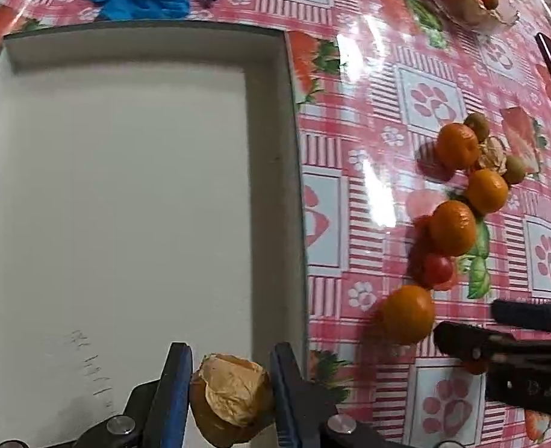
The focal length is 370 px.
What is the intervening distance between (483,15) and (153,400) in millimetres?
445

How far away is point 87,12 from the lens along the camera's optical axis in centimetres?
25.4

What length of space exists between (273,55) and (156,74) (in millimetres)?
84

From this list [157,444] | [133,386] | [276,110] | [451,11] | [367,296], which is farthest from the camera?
[451,11]

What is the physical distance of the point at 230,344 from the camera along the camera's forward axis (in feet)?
0.66

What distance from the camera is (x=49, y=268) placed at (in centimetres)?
19.1

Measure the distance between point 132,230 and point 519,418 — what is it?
0.33 metres

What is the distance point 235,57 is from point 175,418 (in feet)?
0.81

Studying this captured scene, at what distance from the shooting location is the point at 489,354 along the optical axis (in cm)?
13.1

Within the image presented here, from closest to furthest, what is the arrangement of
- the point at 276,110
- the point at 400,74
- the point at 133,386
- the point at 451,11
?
the point at 133,386 < the point at 276,110 < the point at 400,74 < the point at 451,11

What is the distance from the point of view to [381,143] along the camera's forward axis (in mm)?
267

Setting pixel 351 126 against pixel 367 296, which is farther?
pixel 351 126

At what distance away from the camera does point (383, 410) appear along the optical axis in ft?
0.69

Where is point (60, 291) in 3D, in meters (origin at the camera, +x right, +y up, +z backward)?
(-0.125, -0.038, -0.188)

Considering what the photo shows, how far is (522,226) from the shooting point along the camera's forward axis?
0.924 feet

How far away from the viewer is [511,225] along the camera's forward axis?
27.9 centimetres

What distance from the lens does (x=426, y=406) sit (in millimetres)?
217

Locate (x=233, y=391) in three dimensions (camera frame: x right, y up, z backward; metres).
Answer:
(-0.011, -0.048, -0.098)

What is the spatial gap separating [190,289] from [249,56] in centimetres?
17.2

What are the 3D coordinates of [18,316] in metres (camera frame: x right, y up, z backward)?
(-0.152, -0.052, -0.178)

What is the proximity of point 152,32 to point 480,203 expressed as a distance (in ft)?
0.88

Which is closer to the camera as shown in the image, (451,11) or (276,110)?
(276,110)

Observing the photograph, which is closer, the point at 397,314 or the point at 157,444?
the point at 157,444
